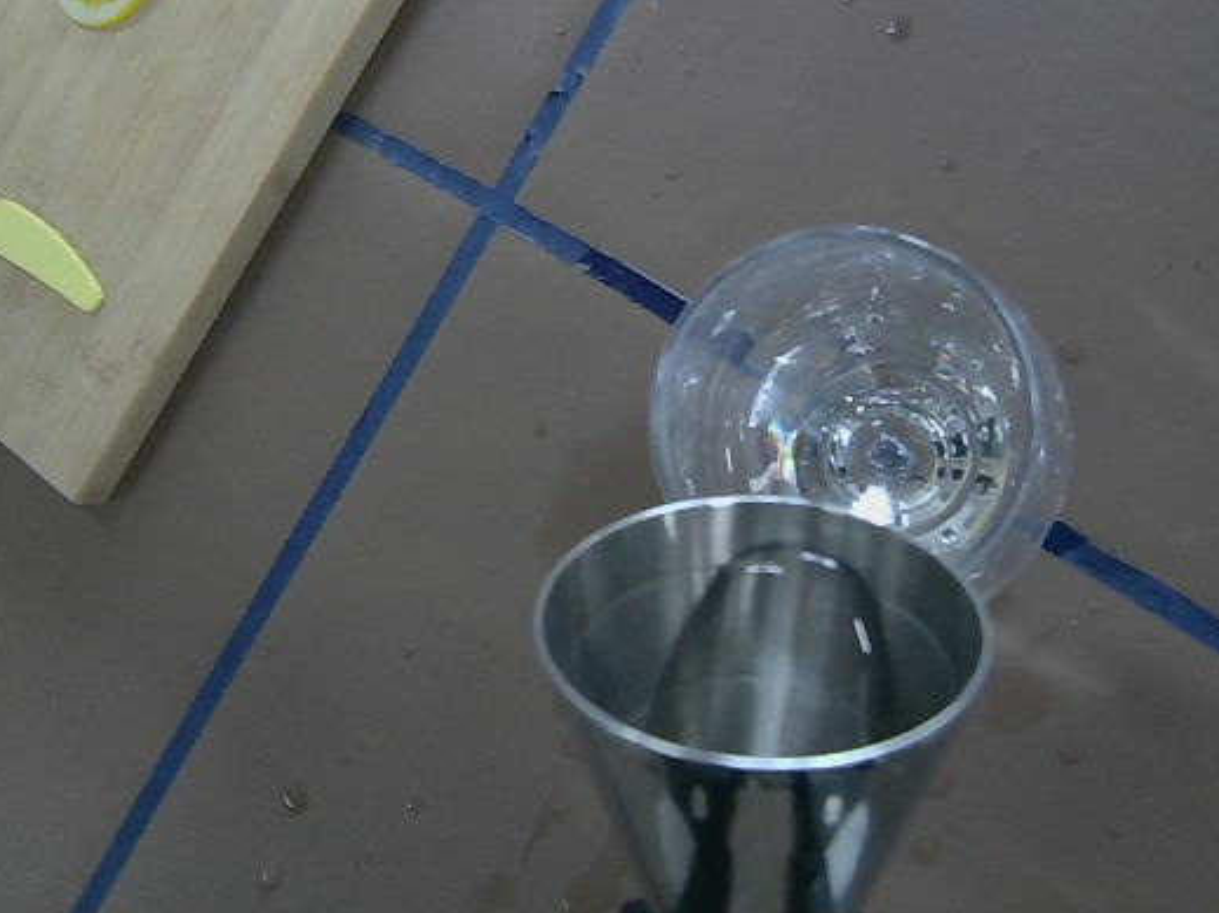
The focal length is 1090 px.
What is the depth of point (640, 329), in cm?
39.6
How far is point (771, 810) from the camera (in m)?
0.155
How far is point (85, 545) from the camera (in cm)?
45.2
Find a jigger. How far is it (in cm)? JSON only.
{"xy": [766, 665], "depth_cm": 19.4}
